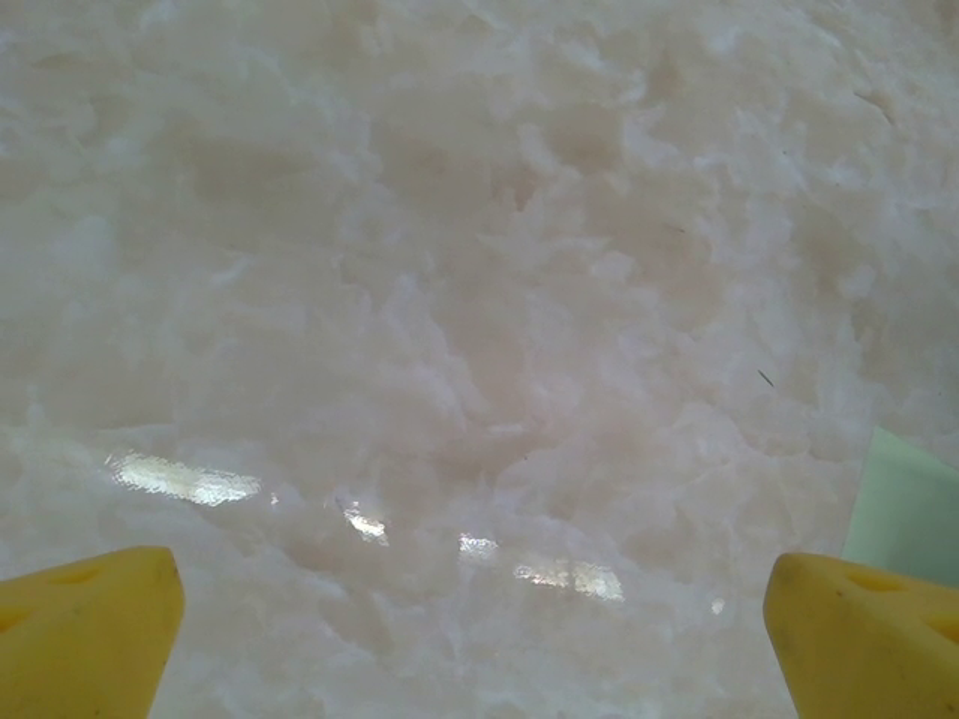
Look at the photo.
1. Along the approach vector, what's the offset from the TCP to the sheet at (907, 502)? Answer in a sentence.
Along the gripper's pointing direction, the sheet at (907, 502) lies ahead of the fingertips by 14.8 centimetres.
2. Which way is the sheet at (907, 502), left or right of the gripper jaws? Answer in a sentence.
In the photo, the sheet at (907, 502) is found to the right of the gripper.
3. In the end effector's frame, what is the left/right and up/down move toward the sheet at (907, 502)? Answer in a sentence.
To center the sheet at (907, 502) on the tool axis, the gripper moves 20.2 centimetres right and 10.5 centimetres down.
